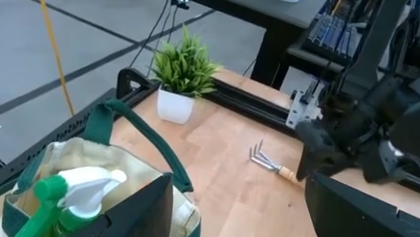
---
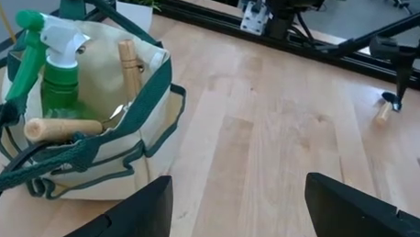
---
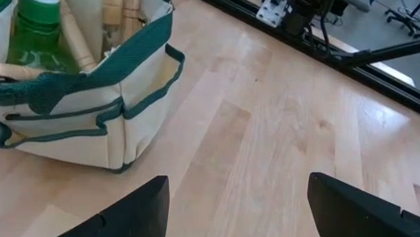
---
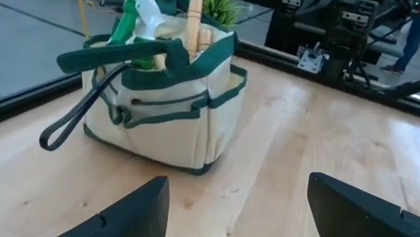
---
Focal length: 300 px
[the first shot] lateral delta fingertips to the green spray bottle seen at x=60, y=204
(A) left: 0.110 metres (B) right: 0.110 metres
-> A
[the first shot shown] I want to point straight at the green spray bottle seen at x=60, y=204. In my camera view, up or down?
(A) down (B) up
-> A
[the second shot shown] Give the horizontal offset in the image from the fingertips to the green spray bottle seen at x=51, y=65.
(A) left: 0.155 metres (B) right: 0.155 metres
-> A
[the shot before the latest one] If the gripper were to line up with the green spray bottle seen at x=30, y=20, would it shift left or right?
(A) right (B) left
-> B
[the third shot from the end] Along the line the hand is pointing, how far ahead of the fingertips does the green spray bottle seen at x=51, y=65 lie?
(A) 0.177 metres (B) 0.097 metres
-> A
